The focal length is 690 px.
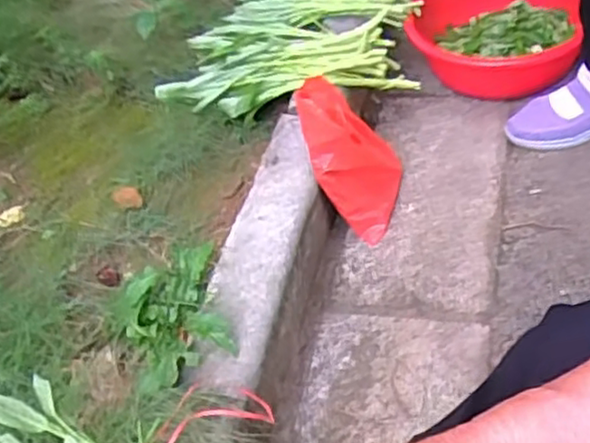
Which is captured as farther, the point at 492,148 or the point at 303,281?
the point at 492,148

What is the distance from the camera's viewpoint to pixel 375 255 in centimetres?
107.4

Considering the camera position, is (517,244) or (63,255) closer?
(517,244)

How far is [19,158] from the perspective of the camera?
1372 mm

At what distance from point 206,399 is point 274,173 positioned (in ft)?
1.323

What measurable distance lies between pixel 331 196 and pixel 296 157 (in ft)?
0.284

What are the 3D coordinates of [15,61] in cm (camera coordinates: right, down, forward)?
(-59.3, -34.2, 157.9)

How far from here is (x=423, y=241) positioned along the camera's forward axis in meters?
1.073

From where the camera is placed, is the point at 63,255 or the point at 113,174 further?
the point at 113,174

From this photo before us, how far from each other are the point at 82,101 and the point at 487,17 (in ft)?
2.828

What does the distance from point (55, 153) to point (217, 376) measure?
29.33 inches

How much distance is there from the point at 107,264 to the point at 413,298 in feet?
1.566

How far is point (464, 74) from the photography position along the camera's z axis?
1.254m

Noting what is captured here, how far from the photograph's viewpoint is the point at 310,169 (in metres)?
1.056

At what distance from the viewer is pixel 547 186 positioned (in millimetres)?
1112

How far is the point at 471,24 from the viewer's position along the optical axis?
58.17 inches

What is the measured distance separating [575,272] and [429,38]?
67.9 centimetres

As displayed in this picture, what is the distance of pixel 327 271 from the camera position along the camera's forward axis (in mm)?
1098

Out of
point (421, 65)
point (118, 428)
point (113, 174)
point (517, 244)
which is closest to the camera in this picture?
point (118, 428)

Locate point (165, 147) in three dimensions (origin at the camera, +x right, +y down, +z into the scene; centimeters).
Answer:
(-22.7, -13.1, 126.7)

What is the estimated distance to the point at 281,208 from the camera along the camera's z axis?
3.261ft

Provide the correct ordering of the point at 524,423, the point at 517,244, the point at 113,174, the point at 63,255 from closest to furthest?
the point at 524,423, the point at 517,244, the point at 63,255, the point at 113,174

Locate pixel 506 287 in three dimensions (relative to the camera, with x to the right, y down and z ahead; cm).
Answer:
(30.3, 9.5, 96.0)
